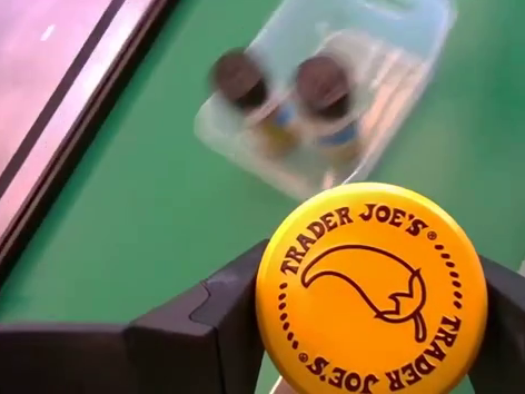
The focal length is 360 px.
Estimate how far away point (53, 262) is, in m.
0.369
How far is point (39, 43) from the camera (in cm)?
156.7
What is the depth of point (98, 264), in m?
0.360
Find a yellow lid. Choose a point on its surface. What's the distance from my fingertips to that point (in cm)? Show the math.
Where the fingertips would meet: pixel (351, 260), depth ≈ 11.0 cm
Yellow lid: pixel (373, 299), depth ≈ 7.3 cm
Forward = object depth - fingertip depth = 7.3 - 11.0 = -3.7 cm
Right of the fingertips ≈ 0.1 cm
Down from the fingertips ≈ 0.2 cm
Straight-line distance = √(forward² + right² + down²) = √((-3.7)² + 0.1² + 0.2²) = 3.7 cm
